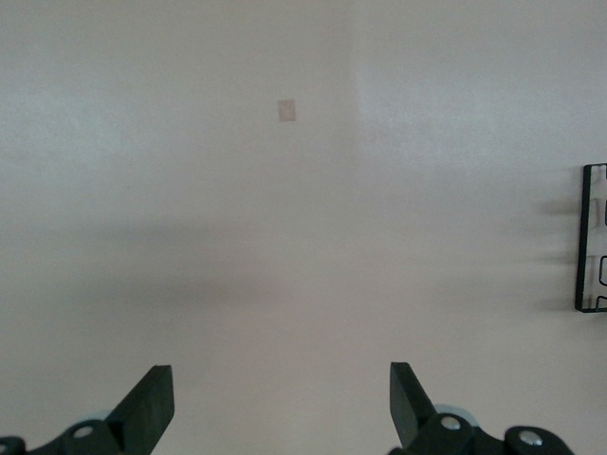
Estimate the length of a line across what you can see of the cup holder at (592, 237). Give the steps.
Real size ~ 22.7 cm
Opposite edges: (590, 165), (590, 312)
Apparent size = 312 - 165 = 147 px
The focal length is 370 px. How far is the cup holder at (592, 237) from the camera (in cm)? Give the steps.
Depth = focal length * real size / apparent size = 370 * 22.7 / 147 = 57.1 cm
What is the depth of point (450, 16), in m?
0.50
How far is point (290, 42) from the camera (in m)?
0.50
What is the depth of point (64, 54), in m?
0.50
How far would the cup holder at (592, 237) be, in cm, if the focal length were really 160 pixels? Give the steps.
Depth = focal length * real size / apparent size = 160 * 22.7 / 147 = 24.7 cm
